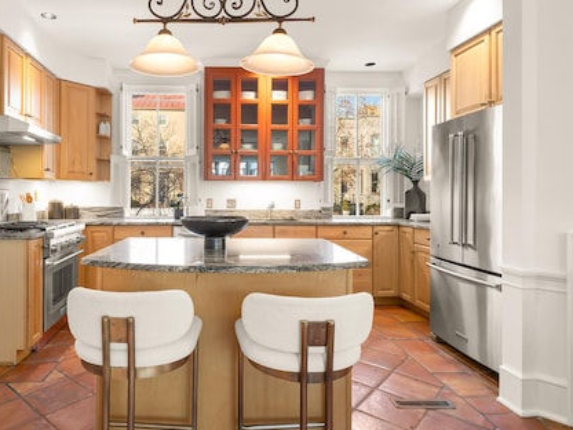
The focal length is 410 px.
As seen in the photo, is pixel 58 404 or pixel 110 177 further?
pixel 110 177

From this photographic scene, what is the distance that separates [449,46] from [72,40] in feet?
11.7

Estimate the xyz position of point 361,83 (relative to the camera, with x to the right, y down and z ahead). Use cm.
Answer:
(93, -169, 542)

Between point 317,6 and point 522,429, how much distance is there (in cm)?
323

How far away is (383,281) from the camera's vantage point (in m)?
4.74

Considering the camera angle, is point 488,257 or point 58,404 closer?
point 58,404

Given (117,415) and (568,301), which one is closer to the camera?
(117,415)

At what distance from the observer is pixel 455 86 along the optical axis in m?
3.69

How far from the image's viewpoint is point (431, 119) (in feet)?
15.1

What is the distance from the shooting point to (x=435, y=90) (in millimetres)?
4512

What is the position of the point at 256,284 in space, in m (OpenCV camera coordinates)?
(-0.16, 0.34, 2.06)

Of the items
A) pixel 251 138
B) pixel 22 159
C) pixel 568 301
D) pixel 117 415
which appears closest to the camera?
pixel 117 415

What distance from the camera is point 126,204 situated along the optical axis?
16.5 ft

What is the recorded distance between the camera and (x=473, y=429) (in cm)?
244

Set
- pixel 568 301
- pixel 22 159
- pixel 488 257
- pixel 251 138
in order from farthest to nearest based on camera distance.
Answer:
1. pixel 251 138
2. pixel 22 159
3. pixel 488 257
4. pixel 568 301

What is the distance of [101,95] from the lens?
15.2 feet

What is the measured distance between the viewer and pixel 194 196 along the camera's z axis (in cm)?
500

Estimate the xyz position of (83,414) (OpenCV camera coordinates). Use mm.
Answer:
(-1157, 1132, 2253)

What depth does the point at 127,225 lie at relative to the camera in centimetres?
426

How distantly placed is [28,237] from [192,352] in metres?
1.86

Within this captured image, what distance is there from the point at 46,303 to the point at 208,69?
3011 millimetres

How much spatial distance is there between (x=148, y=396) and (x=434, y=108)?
3925mm

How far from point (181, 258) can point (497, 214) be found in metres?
2.13
